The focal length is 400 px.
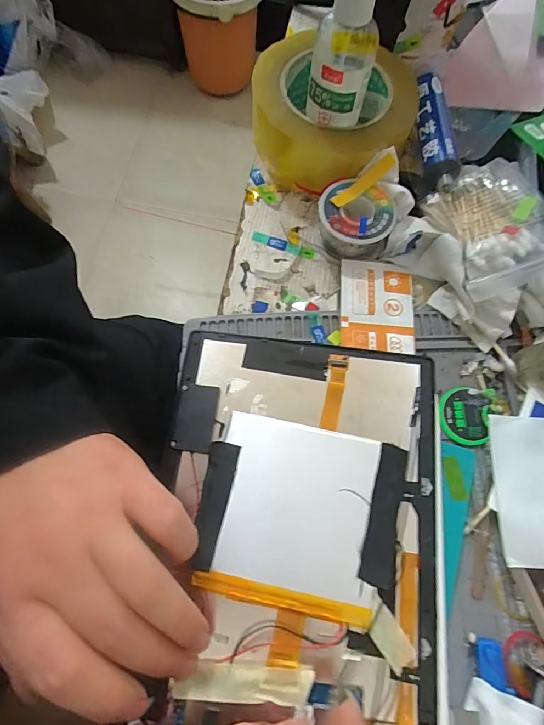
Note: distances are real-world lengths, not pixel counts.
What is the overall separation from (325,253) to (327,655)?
25.1 cm

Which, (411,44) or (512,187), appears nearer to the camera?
(512,187)

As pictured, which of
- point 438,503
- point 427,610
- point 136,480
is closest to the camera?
point 136,480

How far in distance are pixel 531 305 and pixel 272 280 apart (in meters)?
0.178

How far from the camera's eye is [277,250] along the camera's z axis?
0.304 metres

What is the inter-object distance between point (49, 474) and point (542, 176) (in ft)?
1.148

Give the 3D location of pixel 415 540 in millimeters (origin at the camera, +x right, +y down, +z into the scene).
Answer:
(79, 98, 222)

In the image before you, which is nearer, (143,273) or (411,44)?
(411,44)

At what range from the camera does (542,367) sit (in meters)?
0.251

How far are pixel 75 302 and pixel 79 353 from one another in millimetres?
36

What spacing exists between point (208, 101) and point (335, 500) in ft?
4.617

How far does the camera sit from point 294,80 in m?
0.325

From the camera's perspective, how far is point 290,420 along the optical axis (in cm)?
24.4

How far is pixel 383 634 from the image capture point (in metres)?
0.206

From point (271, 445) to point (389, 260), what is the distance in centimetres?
16.4

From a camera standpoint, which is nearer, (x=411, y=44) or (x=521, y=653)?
(x=521, y=653)

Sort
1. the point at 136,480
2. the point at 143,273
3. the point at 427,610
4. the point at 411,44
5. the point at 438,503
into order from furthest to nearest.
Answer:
the point at 143,273 → the point at 411,44 → the point at 438,503 → the point at 427,610 → the point at 136,480

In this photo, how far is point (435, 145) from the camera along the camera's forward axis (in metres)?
0.293

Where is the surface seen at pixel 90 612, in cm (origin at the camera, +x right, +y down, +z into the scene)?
(-7.2, 10.0, 16.1)

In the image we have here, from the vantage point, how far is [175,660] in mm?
187

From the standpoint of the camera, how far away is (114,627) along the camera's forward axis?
6.47 inches

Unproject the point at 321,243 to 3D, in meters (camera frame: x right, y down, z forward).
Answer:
(0.038, -0.090, 0.305)

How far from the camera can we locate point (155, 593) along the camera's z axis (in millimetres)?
170
